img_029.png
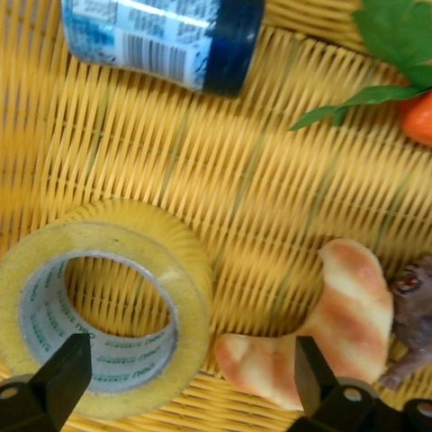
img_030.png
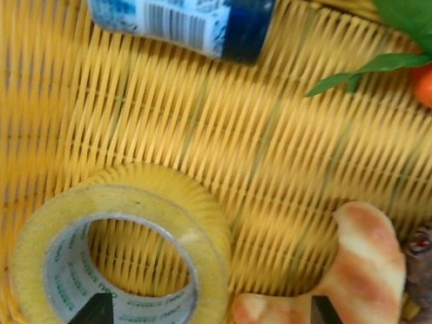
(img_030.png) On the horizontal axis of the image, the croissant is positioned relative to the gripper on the right.
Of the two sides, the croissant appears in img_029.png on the right.
